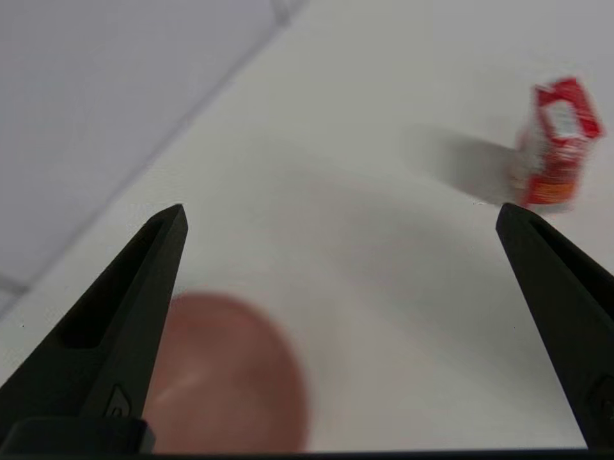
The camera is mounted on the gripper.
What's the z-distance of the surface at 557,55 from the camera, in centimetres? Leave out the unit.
36.3
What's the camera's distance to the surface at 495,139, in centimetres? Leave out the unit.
33.8
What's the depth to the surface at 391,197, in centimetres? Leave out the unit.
33.7
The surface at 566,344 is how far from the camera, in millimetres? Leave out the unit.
87
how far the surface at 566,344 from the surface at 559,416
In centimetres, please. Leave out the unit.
19.5
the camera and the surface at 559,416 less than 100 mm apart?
No
